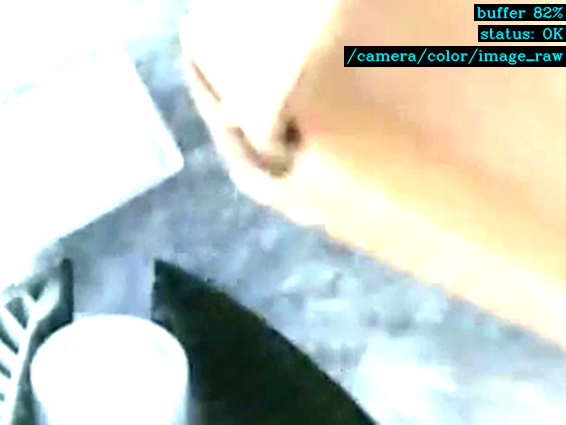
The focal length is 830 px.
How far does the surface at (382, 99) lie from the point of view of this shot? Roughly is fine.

about 120 mm

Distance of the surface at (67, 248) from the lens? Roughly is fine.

about 119 mm

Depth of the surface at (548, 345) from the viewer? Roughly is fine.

about 133 mm

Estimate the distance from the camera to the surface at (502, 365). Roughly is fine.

about 133 mm

